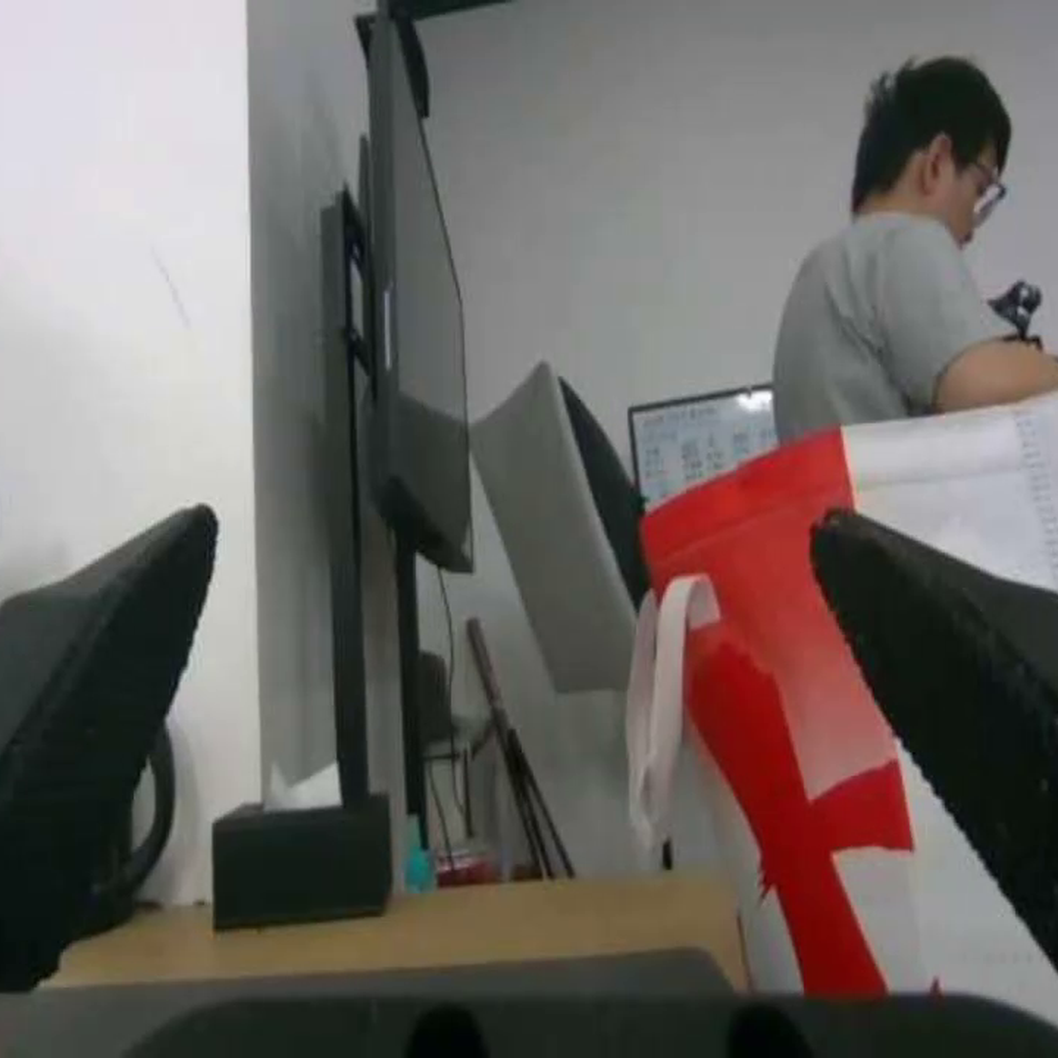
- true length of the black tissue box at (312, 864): 21 centimeters
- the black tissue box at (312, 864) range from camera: 83 centimeters
